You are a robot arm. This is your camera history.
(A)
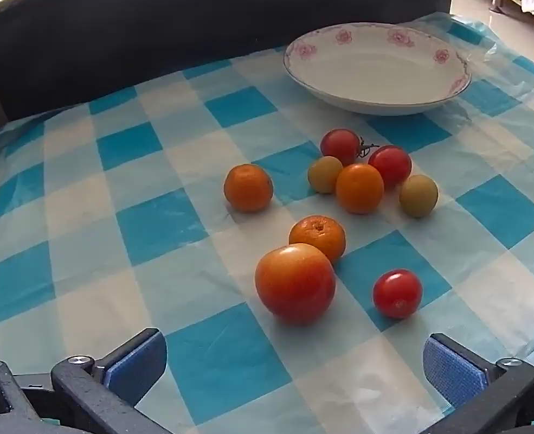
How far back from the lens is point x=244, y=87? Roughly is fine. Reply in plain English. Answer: It's roughly 39 centimetres from the lens.
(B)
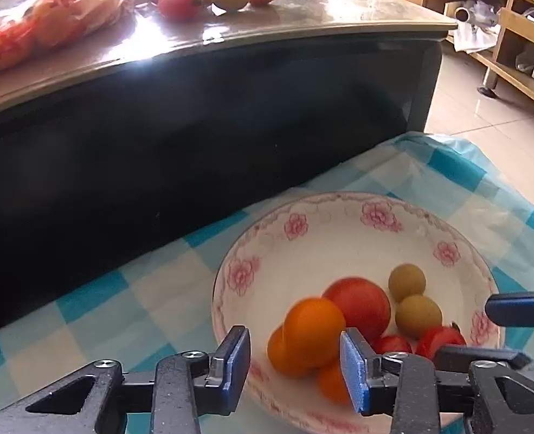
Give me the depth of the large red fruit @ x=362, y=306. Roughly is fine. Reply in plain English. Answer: Its depth is about 21 centimetres.
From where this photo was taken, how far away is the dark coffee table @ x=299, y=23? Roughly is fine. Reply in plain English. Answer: Approximately 25 centimetres.
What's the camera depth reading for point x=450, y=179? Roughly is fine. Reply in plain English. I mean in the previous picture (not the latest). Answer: I'd estimate 28 centimetres.
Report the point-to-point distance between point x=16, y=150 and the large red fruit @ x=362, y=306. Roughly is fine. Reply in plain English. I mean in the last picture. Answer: Straight line: 22 centimetres.
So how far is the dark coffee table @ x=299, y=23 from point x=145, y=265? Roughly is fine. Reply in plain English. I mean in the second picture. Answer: Close to 20 centimetres.
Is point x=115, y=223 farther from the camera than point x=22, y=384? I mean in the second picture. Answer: Yes.
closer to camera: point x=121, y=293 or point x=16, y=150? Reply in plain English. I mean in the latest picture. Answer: Point x=16, y=150 is nearer.
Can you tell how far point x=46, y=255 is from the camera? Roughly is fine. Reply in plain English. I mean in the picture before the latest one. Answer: Maybe 25 centimetres.
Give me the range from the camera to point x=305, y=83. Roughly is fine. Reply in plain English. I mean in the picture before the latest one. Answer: 32 centimetres, roughly.
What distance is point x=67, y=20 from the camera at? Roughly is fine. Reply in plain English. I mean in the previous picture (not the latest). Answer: 37 centimetres, roughly.
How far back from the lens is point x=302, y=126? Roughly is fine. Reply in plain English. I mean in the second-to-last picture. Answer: 33 centimetres or so.
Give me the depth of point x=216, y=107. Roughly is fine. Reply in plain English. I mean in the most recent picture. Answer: Somewhere near 26 centimetres.
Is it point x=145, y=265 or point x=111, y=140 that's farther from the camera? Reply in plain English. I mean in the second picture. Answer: That's point x=145, y=265.
